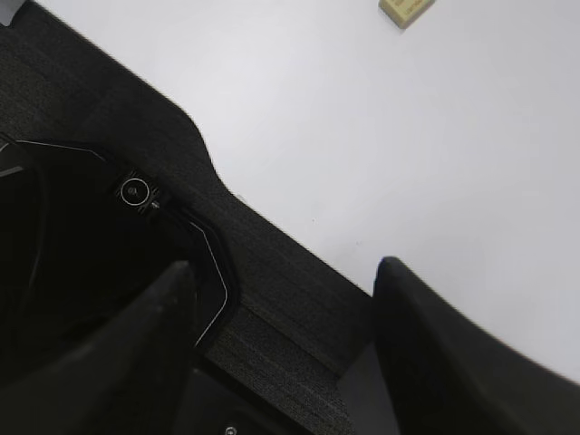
(1) Figure out whether the spot at (265, 277) or the spot at (372, 395) is nearer the camera. Answer in a sentence.
Solution: Pretty sure it's the spot at (372, 395).
(2) Estimate the true distance between the spot at (82, 140) and the spot at (28, 126). Report lengths in cm. Tell me briefly.
Solution: ~11.8 cm
(3) How far away from the viewer does the spot at (407, 419) sit? Report lengths in cm. Tell me briefly.
Solution: Maybe 9.6 cm.
(4) Compare the depth of the spot at (28, 126) and the spot at (295, 202); which is closer to the camera? Answer in a sentence.
Solution: The spot at (295, 202) sits closer.
(5) Could you estimate how far the spot at (82, 140) is from the camera? Report lengths in cm. Tell me briefly.
Solution: 94.9 cm.
